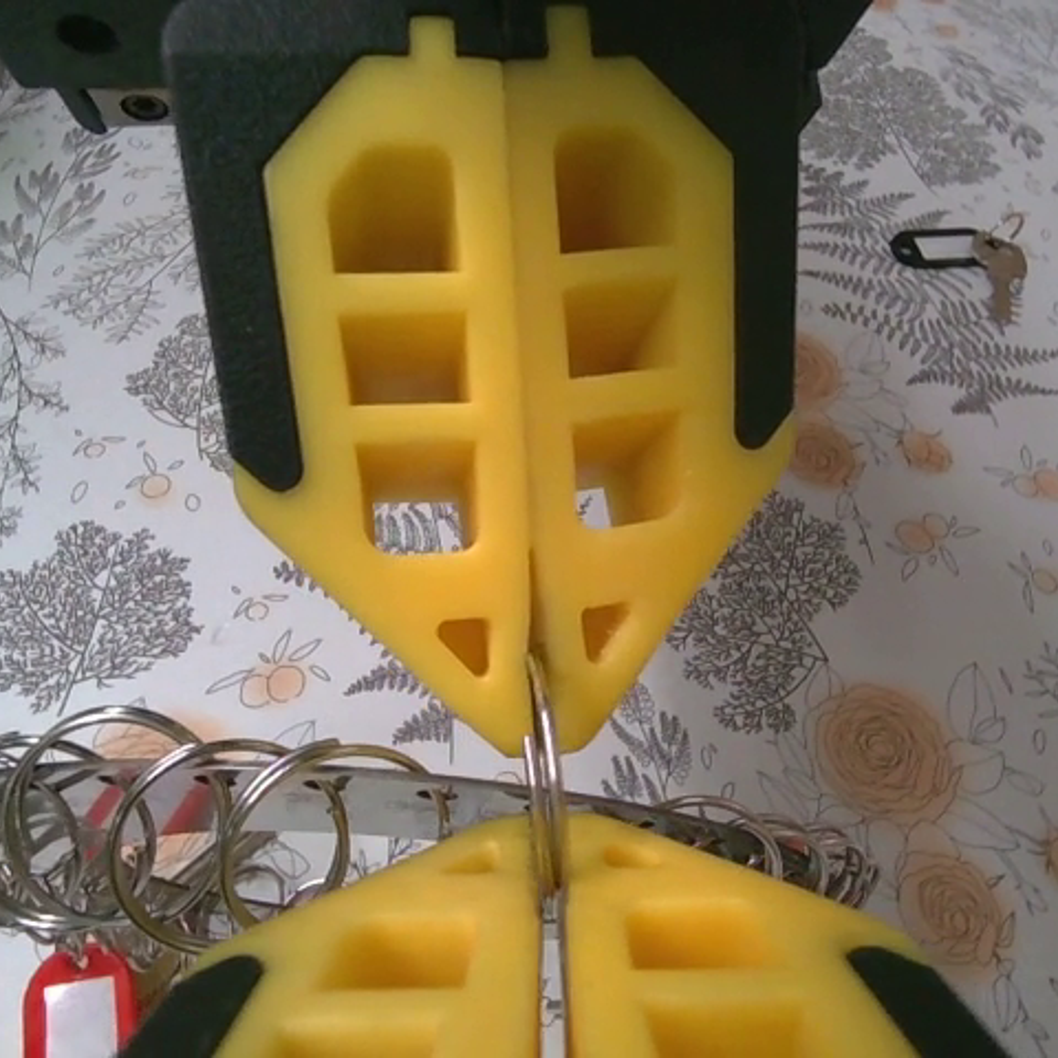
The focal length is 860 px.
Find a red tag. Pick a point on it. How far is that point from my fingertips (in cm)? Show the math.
Where the fingertips would meet: at (550, 856), depth ≈ 9.3 cm
Red tag: at (80, 1008), depth ≈ 18.0 cm
Forward = object depth − fingertip depth = 18.0 − 9.3 = 8.7 cm
Right of the fingertips ≈ -9.9 cm
Down from the fingertips ≈ 6.6 cm
Total distance = √(forward² + right² + down²) = √(8.7² + (-9.9)² + 6.6²) = 14.7 cm
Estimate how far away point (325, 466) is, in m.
0.075
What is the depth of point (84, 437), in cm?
27.6
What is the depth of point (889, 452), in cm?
30.1
